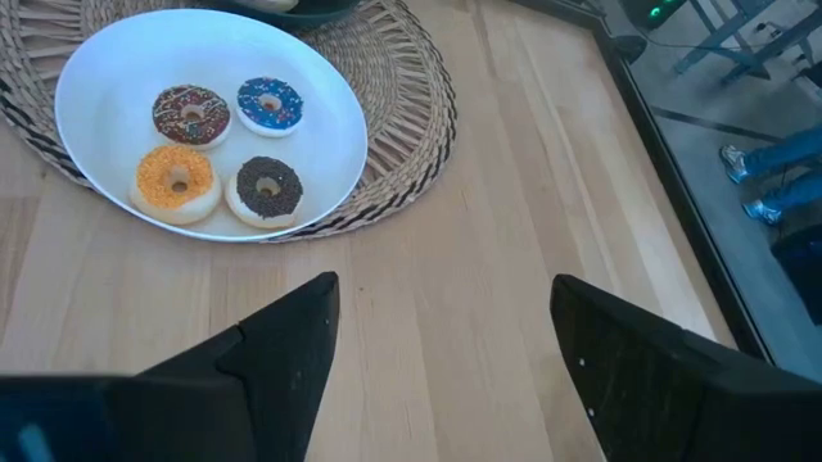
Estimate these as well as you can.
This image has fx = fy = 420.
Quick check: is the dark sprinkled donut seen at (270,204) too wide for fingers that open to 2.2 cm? yep
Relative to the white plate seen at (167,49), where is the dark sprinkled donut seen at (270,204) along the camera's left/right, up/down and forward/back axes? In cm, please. 8.9 cm to the right; 11.8 cm down; 3.4 cm back
